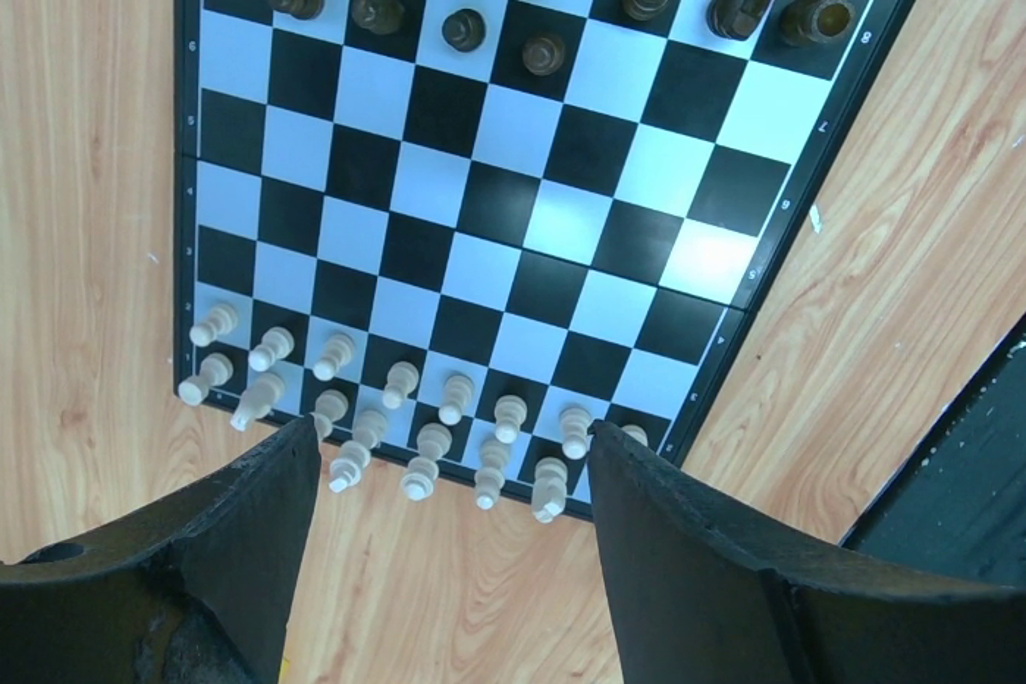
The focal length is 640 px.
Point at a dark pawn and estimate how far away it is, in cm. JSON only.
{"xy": [463, 37], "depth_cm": 24.7}
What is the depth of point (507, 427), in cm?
30.3
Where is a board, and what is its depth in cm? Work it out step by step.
Position in the image: (471, 212)
Edges: (176, 250), (786, 250)
Apparent span = 786 - 176 = 610 px
Real span ≈ 28.8 cm
Distance from the camera = focal length × real span / apparent span = 640 × 28.8 / 610 = 30.2 cm
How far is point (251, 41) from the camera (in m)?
0.269
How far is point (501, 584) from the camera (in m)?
0.410
